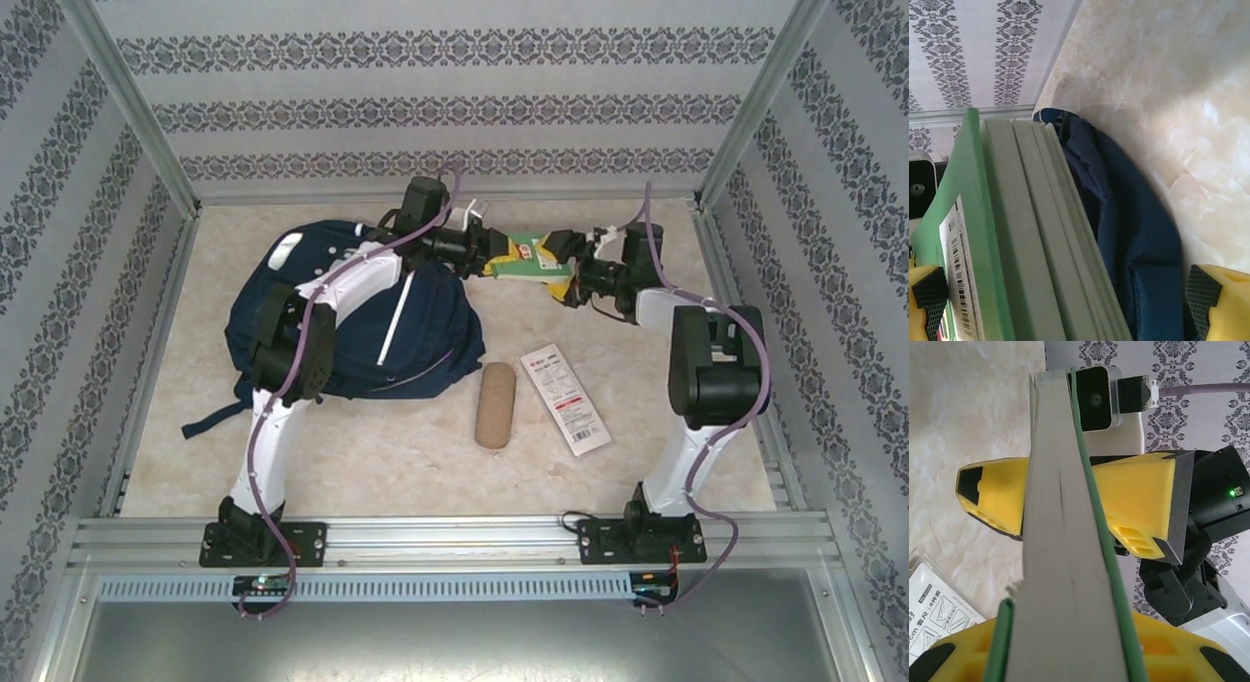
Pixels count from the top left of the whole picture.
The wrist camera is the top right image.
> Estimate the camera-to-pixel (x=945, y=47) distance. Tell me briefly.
The depth is 19.8 inches.
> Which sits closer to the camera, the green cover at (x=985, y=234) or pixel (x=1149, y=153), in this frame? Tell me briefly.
The nearer one is the green cover at (x=985, y=234).
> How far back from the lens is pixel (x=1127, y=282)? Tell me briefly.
Looks like 9.3 inches.
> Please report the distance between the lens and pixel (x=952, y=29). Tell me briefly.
Somewhere near 17.9 inches.
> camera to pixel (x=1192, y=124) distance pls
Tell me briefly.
8.4 inches.
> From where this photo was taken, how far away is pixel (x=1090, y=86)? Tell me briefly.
Around 15.4 inches.
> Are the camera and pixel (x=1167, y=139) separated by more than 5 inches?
yes
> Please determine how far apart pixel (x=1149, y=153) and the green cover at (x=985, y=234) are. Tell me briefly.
Close to 9.4 inches.
